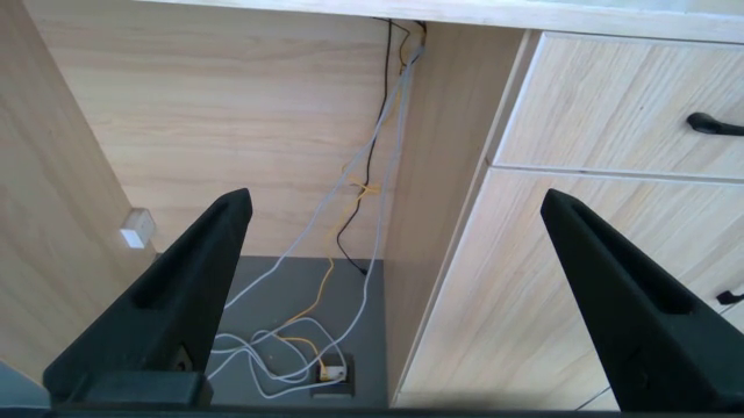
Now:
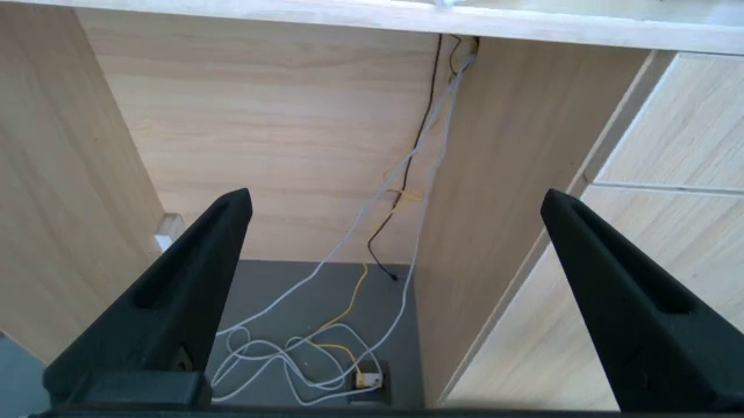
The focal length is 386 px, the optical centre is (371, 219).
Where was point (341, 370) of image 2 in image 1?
[305, 363]
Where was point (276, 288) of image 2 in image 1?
[244, 282]
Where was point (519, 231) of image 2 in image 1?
[445, 218]
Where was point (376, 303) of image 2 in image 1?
[343, 297]
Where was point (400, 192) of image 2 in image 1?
[363, 186]
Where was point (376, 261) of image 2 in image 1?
[345, 256]
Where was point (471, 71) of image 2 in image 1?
[420, 62]
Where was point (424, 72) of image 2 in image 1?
[377, 65]
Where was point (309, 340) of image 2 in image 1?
[275, 334]
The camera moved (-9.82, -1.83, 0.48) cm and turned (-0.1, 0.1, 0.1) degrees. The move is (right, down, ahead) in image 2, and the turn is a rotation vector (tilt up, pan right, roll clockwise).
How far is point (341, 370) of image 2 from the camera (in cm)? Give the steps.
Match in image 1: (305, 363)
Lens distortion: small
Without the rotation = (305, 363) rotated by (0.1, -0.1, -0.1) degrees = (305, 362)
Shift in x = 305 − 341 = -36 px
Pixels from centre = 305 − 371 = -66 px
Depth = (focal length × move right − pixels from centre × move ahead) / shift = (386 × (-9.82) − (-66) × 0.48) / (-36) = (-3790.52 − (-31.68)) / (-36) = -3758.84 / (-36) = 104.4 cm
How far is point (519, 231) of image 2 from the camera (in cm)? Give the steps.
Match in image 1: (445, 218)
Lens distortion: small
Without the rotation = (445, 218) rotated by (0.1, -0.1, -0.1) degrees = (444, 217)
Shift in x = 444 − 519 = -75 px
Pixels from centre = 444 − 371 = 73 px
Depth = (focal length × move right − pixels from centre × move ahead) / shift = (386 × (-9.82) − 73 × 0.48) / (-75) = (-3790.52 − 35.04) / (-75) = -3825.56 / (-75) = 51.0 cm
